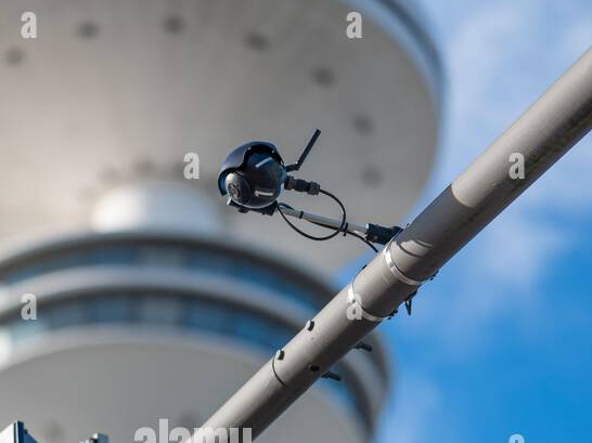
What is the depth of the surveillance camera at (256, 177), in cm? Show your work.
Edge pixels: (253, 141), (253, 212)
Actual size ~ 29.5 cm
Apparent size = 212 - 141 = 71 px
Focal length ~ 1960 px
Distance from the camera = focal length * actual size / apparent size = 1960 * 29.5 / 71 = 814.4 cm
